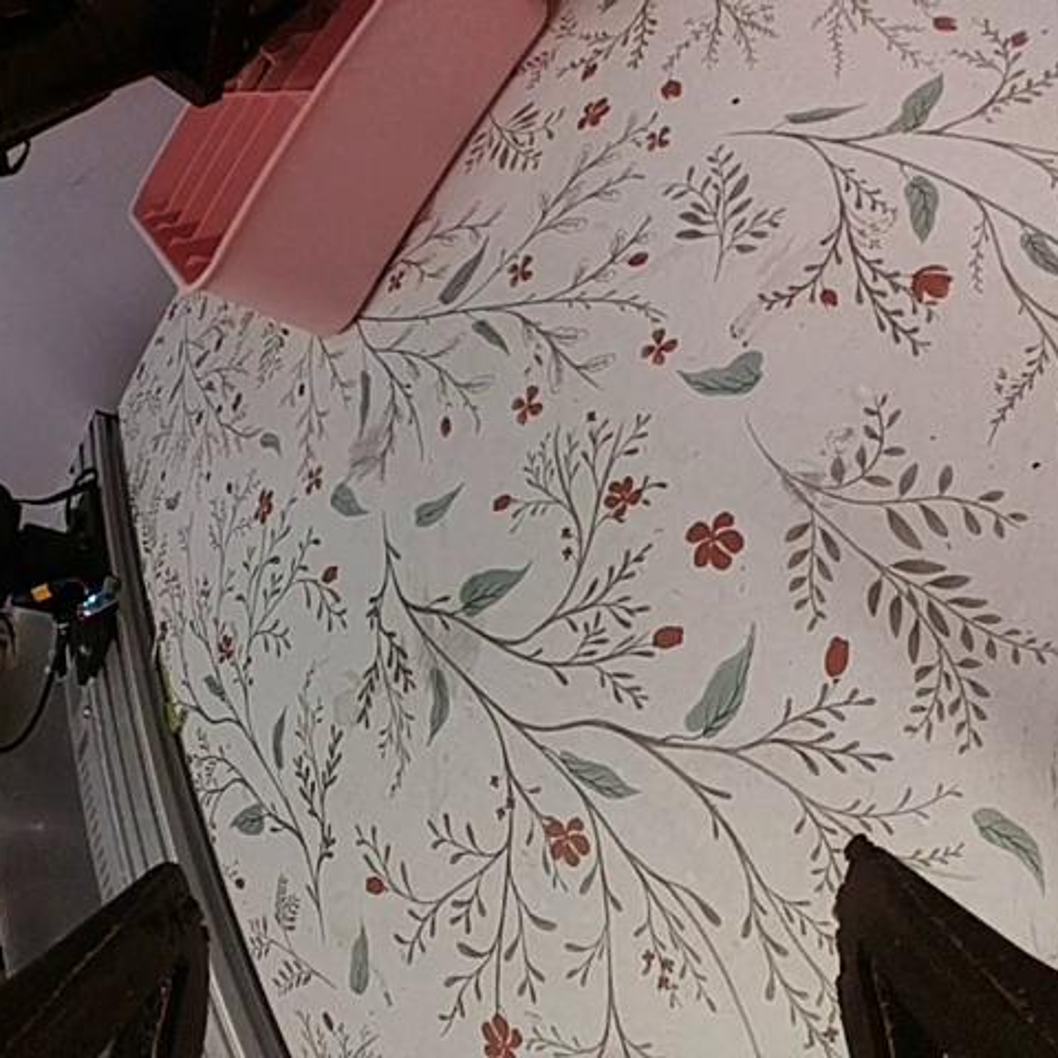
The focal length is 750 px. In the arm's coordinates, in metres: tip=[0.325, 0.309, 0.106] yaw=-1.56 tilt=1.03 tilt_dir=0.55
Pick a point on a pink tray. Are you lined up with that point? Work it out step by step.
Pink tray: pixel (283, 192)
Where the gripper would land, going straight down: (787, 849)
Error right in the image: about -0.153 m
Error up in the image: about 0.266 m
Image right, in the arm's axes = (cos(yaw), sin(yaw)) = (cos(-1.56), sin(-1.56)) = (0.011, -1.000)
Image up, in the arm's axes = (-sin(yaw), cos(yaw)) = (1.000, 0.011)
Move = error right * image right + error up * image up = -0.153 * (0.011, -1.000) + 0.266 * (1.000, 0.011) = (0.264, 0.156) m
Goal = tip + move = (0.325, 0.309) + (0.264, 0.156) = (0.589, 0.465) m
Length of the move = sqrt(0.264^2 + 0.156^2) = 0.307 m
Lined up (within 0.02 m)? 0.307 >= 0.02, so no
